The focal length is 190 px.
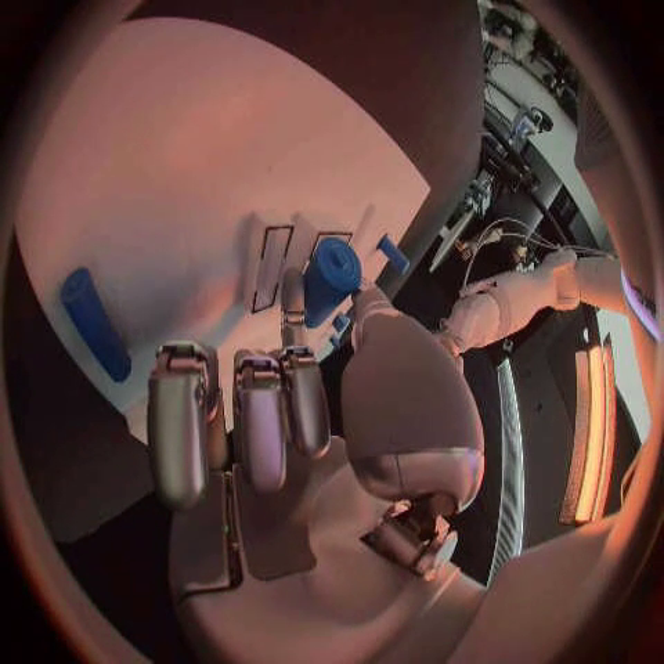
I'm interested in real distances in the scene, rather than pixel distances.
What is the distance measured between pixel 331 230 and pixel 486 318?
0.380m

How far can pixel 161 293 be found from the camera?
7.4cm

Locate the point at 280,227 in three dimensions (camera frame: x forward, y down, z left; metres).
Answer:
(0.094, -0.045, 0.026)

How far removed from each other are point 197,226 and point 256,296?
0.054 metres

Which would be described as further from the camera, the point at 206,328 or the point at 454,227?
the point at 454,227

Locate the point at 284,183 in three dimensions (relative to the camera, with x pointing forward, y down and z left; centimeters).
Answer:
(9.1, -6.7, 2.4)

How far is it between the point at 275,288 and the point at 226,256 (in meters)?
0.040

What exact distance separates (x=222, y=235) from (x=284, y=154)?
47mm

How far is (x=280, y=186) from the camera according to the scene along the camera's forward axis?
9.0 centimetres

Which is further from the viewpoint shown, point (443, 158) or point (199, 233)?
point (443, 158)

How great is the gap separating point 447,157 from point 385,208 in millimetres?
169

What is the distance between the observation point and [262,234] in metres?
0.090

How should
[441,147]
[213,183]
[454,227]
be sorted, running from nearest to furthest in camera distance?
[213,183] → [441,147] → [454,227]

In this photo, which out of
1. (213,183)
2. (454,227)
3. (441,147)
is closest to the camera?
(213,183)

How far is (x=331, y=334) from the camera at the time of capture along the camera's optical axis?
1.132 ft

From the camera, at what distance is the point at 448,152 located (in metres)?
0.201

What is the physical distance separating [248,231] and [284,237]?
0.069 feet

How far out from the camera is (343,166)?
11.0cm

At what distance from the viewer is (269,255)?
10.1 centimetres

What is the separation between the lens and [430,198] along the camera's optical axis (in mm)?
271

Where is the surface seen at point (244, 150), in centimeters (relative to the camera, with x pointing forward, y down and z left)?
(6.4, -6.6, 3.7)

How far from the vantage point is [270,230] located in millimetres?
91

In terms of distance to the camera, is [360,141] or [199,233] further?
[360,141]
